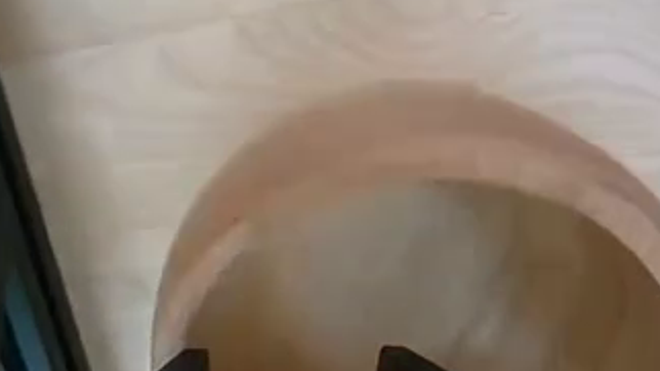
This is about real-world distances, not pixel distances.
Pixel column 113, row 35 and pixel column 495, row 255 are 105 mm apart.
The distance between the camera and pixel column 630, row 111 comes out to 164 mm.
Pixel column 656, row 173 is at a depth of 169 mm.
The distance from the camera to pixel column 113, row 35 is 156 mm.
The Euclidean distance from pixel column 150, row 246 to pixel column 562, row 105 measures 105 mm.
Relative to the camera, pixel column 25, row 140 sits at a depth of 161 mm.
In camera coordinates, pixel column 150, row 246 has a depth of 172 mm.
